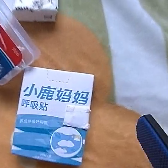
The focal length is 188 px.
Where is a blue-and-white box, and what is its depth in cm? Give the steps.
Location: (53, 115)
Endpoints: (17, 109), (89, 121)
Size in the image = √((89 − 17)² + (121 − 109)²) = 73 px
True size ≈ 6.8 cm
Depth = focal length × true size / size in the image = 188 × 6.8 / 73 = 17.5 cm
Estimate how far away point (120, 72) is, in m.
0.197
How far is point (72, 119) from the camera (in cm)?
16.5
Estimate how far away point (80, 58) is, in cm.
20.5
